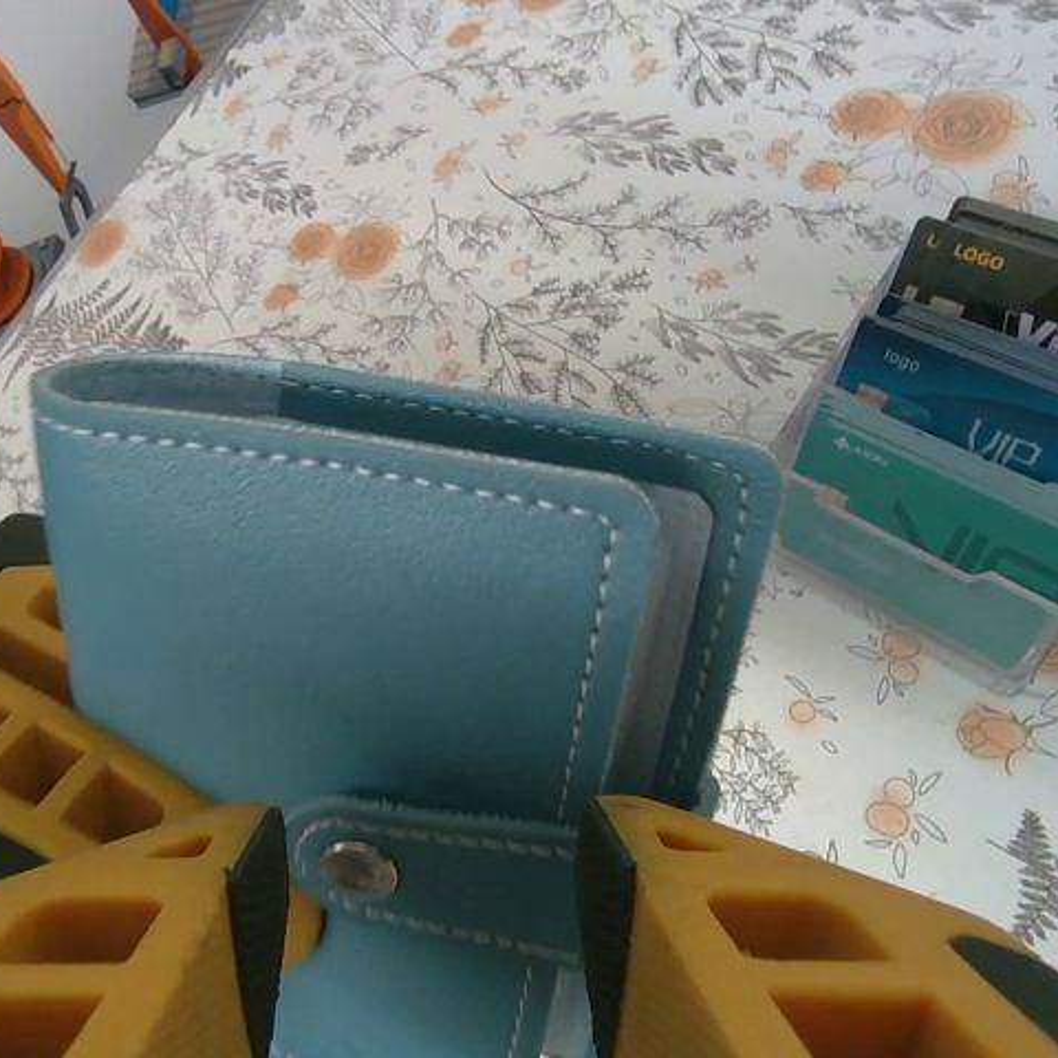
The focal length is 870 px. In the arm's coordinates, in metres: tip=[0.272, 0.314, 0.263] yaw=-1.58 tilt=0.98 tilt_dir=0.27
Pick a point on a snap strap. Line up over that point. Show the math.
Snap strap: pixel (448, 871)
Going straight down, the gripper lands at: (455, 850)
Offset right in the image ≈ -0.003 m
Offset up in the image ≈ -0.002 m
Image right, in the arm's axes = (cos(yaw), sin(yaw)) = (cos(-1.58), sin(-1.58)) = (-0.009, -1.000)
Image up, in the arm's axes = (-sin(yaw), cos(yaw)) = (1.000, -0.009)
Move = offset right × image right + offset up × image up = -0.003 × (-0.009, -1.000) + (-0.002) × (1.000, -0.009) = (-0.002, 0.003) m
Target = tip + move = (0.272, 0.314) + (-0.002, 0.003) = (0.270, 0.317) m
Length of the move = √((-0.002)² + 0.003²) = 0.004 m
Already lined up (within 0.02 m)? 0.004 < 0.02, so yes
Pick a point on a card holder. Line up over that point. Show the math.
Card holder: pixel (360, 596)
Going straight down, the gripper lands at: (455, 850)
Offset right in the image ≈ -0.001 m
Offset up in the image ≈ 0.023 m
Image right, in the arm's axes = (cos(yaw), sin(yaw)) = (cos(-1.58), sin(-1.58)) = (-0.009, -1.000)
Image up, in the arm's axes = (-sin(yaw), cos(yaw)) = (1.000, -0.009)
Move = offset right × image right + offset up × image up = -0.001 × (-0.009, -1.000) + 0.023 × (1.000, -0.009) = (0.023, 0.001) m
Target = tip + move = (0.272, 0.314) + (0.023, 0.001) = (0.295, 0.315) m
Length of the move = √(0.023² + 0.001²) = 0.023 m
Already lined up (within 0.02 m)? 0.023 ≥ 0.02, so no
